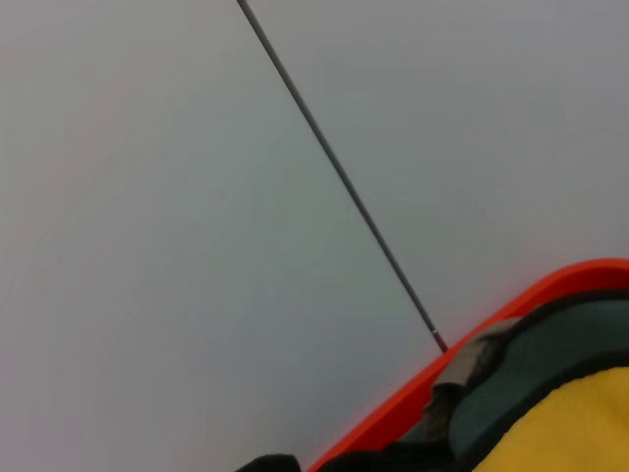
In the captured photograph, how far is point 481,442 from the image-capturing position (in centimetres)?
28.5

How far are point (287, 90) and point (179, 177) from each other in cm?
7.5

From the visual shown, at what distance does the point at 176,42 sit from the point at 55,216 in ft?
0.353

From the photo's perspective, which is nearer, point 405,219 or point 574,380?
point 574,380

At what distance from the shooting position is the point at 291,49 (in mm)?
320

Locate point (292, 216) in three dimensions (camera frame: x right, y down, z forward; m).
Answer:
(-0.009, -0.013, 0.341)

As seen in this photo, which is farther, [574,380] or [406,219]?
[406,219]

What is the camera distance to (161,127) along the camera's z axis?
31.3cm

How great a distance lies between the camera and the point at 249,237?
33.6 centimetres

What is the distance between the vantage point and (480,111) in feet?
1.190

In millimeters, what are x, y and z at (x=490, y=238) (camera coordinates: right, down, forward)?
(117, 0, 385)

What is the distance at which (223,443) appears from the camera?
355 mm

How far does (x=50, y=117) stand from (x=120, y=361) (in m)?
0.133

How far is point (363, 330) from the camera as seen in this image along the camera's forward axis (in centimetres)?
36.9

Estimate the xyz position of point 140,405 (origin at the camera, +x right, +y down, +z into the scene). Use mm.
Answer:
(-94, 94, 338)

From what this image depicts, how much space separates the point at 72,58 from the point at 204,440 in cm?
22.1

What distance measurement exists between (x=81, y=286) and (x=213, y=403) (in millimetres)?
101

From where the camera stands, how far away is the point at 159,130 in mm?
313

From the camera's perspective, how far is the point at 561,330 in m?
0.318

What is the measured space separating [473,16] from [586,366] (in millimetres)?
200
